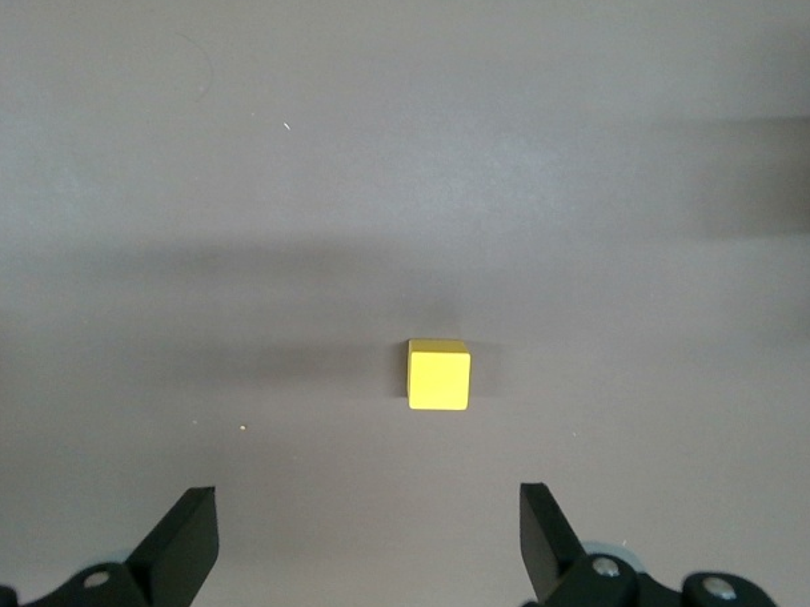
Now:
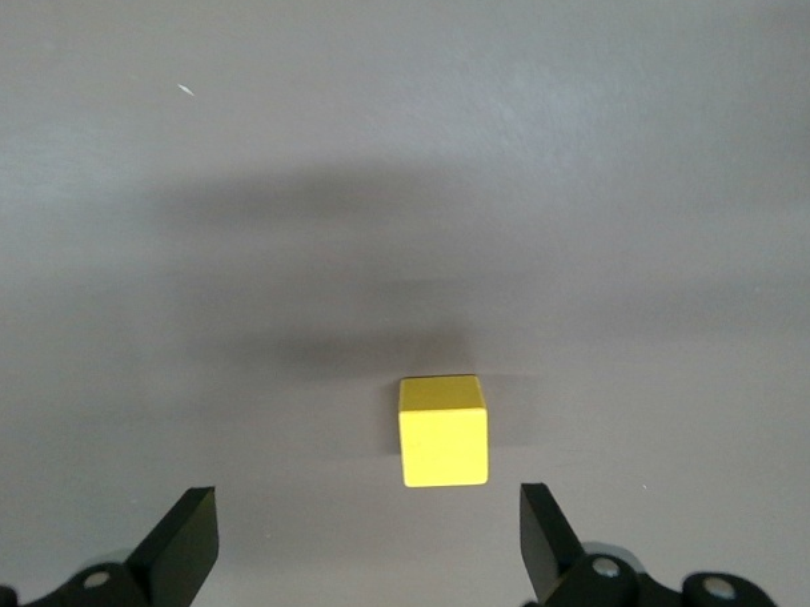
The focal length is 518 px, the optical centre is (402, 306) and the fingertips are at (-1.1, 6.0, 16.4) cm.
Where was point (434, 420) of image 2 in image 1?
[433, 360]
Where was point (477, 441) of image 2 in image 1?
[462, 377]
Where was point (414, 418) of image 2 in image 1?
[420, 357]
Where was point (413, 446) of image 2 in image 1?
[416, 378]
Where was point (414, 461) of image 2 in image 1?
[416, 388]
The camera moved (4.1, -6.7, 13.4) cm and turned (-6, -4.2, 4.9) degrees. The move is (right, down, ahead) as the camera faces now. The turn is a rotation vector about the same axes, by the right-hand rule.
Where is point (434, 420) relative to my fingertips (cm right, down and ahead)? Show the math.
Same point in image 1: (433, 360)
Lens distortion: small
Without the rotation = (433, 360) rotated by (6, 4.2, -4.9) degrees = (473, 301)
Shift in y = 301 − 420 = -119 px
Pixels from centre = 301 − 306 = -5 px
Depth = (focal length × move down − pixels from centre × move ahead) ÷ shift = (518 × (-6.7) − (-5) × 13.4) ÷ (-119) = (-3470.6 − (-67)) ÷ (-119) = -3403.6 ÷ (-119) = 28.6 cm
Right of the camera = (x − centre x) × depth ÷ focal length = (434 − 402) × 28.6 ÷ 518 = 1.8 cm
Down from the camera = (y − centre y) × depth ÷ focal length = (420 − 306) × 28.6 ÷ 518 = 6.3 cm
From the fingertips = (right, down, depth) − fingertips = (1.8, 6.3, 28.6) − (-1.1, 6.0, 16.4) = (2.9, 0.3, 12.2) cm
Between the fingers? no
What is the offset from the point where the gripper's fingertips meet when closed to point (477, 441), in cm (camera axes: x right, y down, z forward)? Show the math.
Same point in image 1: (462, 377)
Lens distortion: small
Without the rotation = (462, 377) rotated by (6, 4.2, -4.9) degrees = (504, 316)
Shift in y = 316 − 441 = -125 px
Pixels from centre = 316 − 306 = 10 px
Depth = (focal length × move down − pixels from centre × move ahead) ÷ shift = (518 × (-6.7) − 10 × 13.4) ÷ (-125) = (-3470.6 − 134) ÷ (-125) = -3604.6 ÷ (-125) = 28.8 cm
Right of the camera = (x − centre x) × depth ÷ focal length = (477 − 402) × 28.8 ÷ 518 = 4.2 cm
Down from the camera = (y − centre y) × depth ÷ focal length = (441 − 306) × 28.8 ÷ 518 = 7.5 cm
From the fingertips = (right, down, depth) − fingertips = (4.2, 7.5, 28.8) − (-1.1, 6.0, 16.4) = (5.3, 1.5, 12.4) cm
Between the fingers? no
